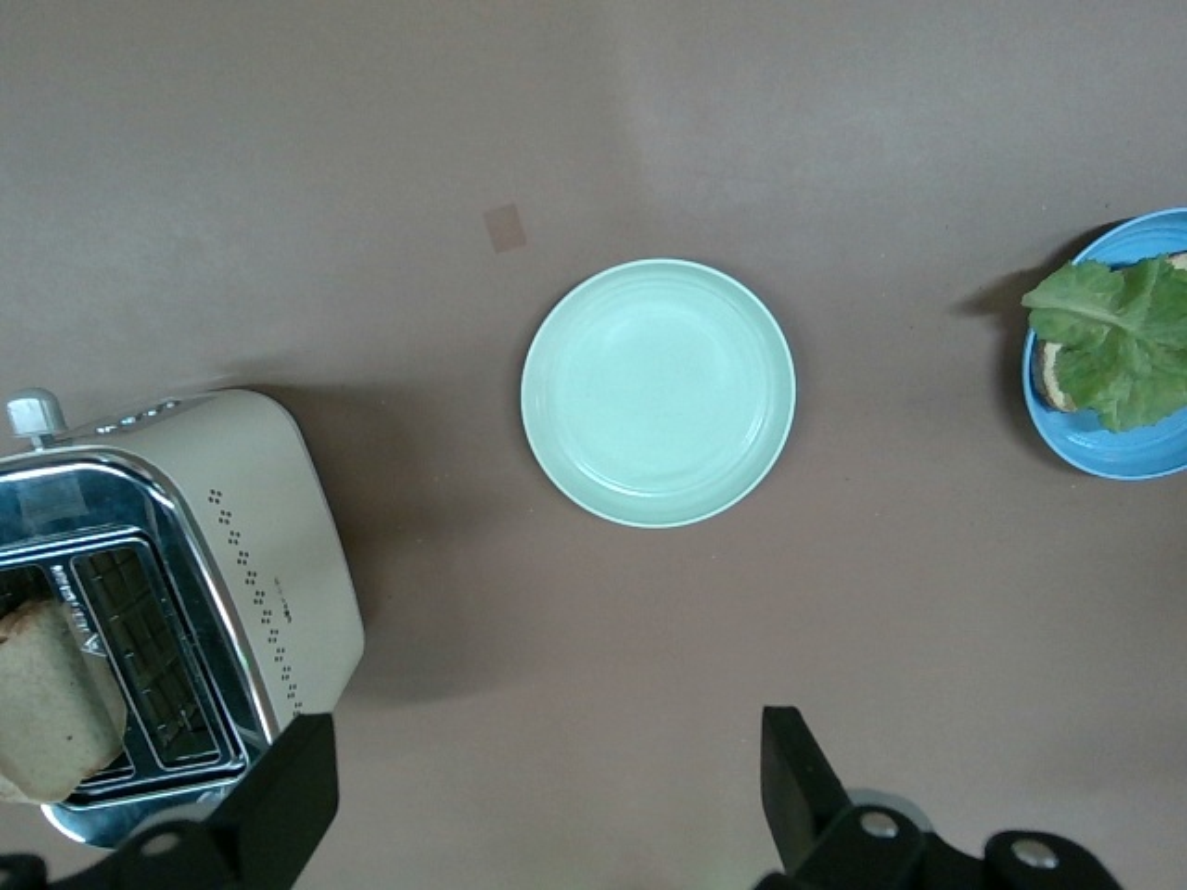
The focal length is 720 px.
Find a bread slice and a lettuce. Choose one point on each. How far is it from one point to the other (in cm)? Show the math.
Bread slice: at (63, 718), depth: about 39.7 cm
Lettuce: at (1119, 319), depth: about 49.3 cm
Gap across the image: about 70.1 cm
Depth gap = 49.3 - 39.7 = 9.6 cm
Distance = sqrt(gap across the image^2 + depth gap^2) = sqrt(70.1^2 + 9.6^2) = 70.8 cm
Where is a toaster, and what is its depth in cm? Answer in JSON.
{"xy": [175, 520], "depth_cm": 37.7}
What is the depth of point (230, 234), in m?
0.507
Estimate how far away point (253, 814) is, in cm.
11.4
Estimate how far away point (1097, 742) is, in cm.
64.1
